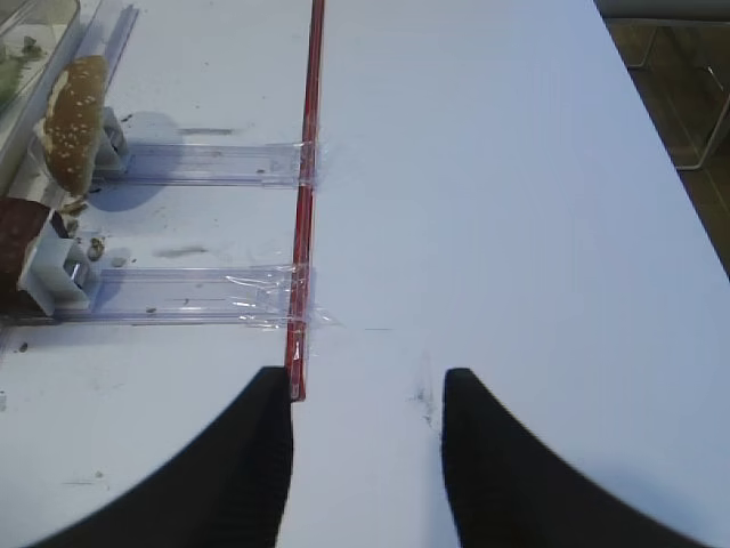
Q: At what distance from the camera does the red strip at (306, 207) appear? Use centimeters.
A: About 37.7 centimeters.
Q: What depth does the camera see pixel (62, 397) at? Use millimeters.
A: About 294 millimeters.
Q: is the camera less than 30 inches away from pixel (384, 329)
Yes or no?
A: Yes.
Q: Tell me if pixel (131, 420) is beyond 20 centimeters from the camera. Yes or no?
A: Yes.
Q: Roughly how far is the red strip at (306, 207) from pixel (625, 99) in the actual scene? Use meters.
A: About 0.279 meters.
